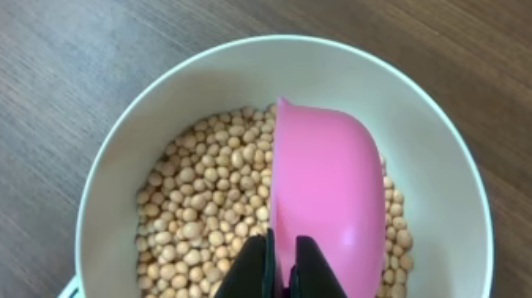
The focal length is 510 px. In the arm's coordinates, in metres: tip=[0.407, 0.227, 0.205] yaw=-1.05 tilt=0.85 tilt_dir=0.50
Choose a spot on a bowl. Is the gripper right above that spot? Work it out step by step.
Bowl: at (313, 71)
Going straight down, the gripper lands at: (274, 287)
Offset right in the picture ≈ 0.018 m
Offset up in the picture ≈ 0.097 m
Picture right, in the arm's axes = (cos(yaw), sin(yaw)) = (cos(-1.05), sin(-1.05)) = (0.498, -0.867)
Picture up, in the arm's axes = (-sin(yaw), cos(yaw)) = (0.867, 0.498)
Move = offset right × picture right + offset up × picture up = 0.018 × (0.498, -0.867) + 0.097 × (0.867, 0.498) = (0.093, 0.033) m
New position = tip + move = (0.407, 0.227) + (0.093, 0.033) = (0.500, 0.260) m
Length of the move = √(0.093² + 0.033²) = 0.099 m
Lined up (within 0.02 m)? 0.099 ≥ 0.02, so no
